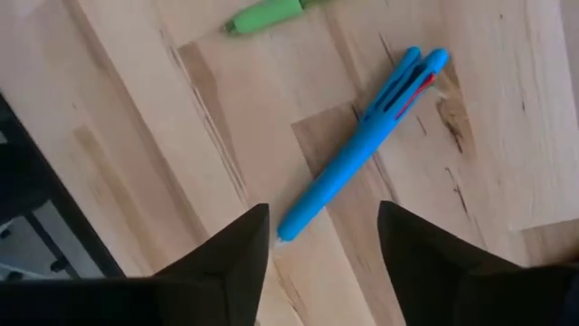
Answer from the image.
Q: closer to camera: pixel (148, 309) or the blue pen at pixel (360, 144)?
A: pixel (148, 309)
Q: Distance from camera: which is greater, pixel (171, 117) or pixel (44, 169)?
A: pixel (44, 169)
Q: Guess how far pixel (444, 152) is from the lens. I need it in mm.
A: roughly 155 mm
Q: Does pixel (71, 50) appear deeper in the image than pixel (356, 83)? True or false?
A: true
